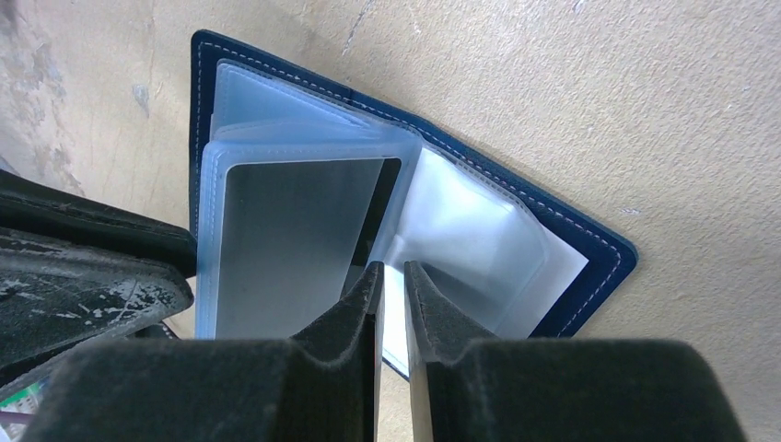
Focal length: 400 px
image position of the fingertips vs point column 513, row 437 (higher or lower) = Higher.
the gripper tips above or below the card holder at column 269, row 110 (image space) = Below.
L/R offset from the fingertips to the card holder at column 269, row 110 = Left by 4.3 cm.
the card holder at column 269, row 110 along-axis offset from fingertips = 3.7 cm.
